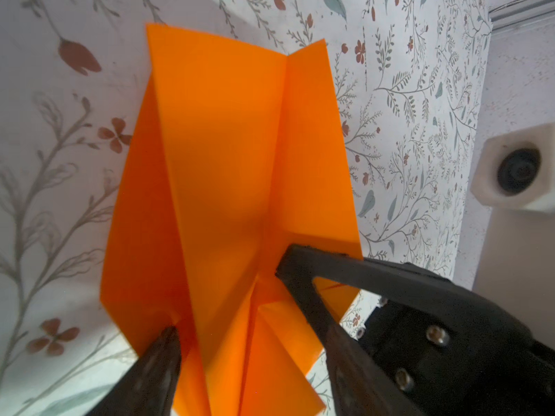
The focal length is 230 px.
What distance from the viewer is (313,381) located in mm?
213

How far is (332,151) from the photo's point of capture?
108 millimetres

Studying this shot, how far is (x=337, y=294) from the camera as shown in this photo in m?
0.113

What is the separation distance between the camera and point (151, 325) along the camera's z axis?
0.087m

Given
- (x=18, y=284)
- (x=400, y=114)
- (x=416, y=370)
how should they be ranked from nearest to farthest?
(x=18, y=284) < (x=416, y=370) < (x=400, y=114)

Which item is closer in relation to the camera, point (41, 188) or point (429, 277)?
point (41, 188)

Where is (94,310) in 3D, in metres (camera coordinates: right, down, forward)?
(-0.075, 0.039, 0.088)

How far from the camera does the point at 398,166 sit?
282 mm

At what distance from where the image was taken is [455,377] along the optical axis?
0.300 ft

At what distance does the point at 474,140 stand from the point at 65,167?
2.479 ft

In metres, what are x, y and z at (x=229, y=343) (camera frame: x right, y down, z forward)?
(-0.022, 0.055, 0.101)

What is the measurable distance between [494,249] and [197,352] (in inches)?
5.77

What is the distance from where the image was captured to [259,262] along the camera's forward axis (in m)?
0.115

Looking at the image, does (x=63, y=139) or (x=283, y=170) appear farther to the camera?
(x=283, y=170)

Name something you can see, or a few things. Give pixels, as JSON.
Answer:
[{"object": "paper plane", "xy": [223, 162]}]

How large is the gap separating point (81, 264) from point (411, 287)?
130mm

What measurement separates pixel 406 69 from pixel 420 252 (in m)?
0.252

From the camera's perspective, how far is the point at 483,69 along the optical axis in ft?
1.694
